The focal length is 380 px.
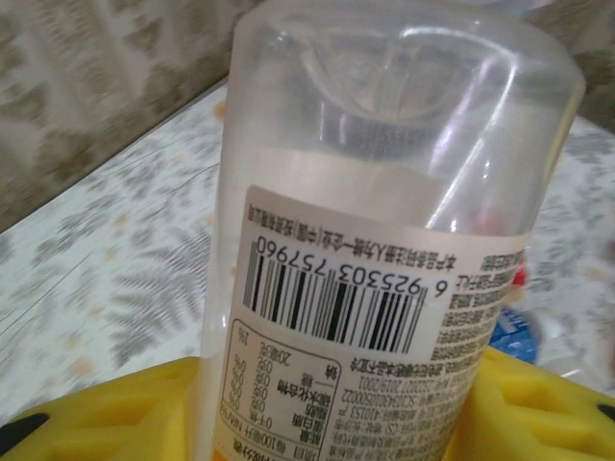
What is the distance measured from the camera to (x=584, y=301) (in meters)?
0.40

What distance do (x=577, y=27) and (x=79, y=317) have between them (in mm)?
725

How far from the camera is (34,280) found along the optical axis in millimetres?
369

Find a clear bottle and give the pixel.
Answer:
(384, 192)

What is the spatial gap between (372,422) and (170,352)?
1.098 ft

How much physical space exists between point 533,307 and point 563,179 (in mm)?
194

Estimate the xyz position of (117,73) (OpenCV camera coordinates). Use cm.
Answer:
(-21.3, -17.4, 40.9)

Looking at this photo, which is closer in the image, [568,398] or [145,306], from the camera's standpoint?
[568,398]

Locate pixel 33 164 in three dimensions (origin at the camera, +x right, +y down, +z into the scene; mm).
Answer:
(-293, -70, 391)

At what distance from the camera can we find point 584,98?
58.1 cm

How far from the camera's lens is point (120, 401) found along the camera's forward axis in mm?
68

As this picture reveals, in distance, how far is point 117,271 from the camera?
379 mm

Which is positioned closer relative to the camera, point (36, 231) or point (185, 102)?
point (36, 231)

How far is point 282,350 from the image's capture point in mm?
54

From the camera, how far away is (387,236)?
4.7cm

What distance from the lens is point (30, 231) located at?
1.288ft

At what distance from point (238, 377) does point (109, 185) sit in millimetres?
432

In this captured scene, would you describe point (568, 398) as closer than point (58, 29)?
Yes
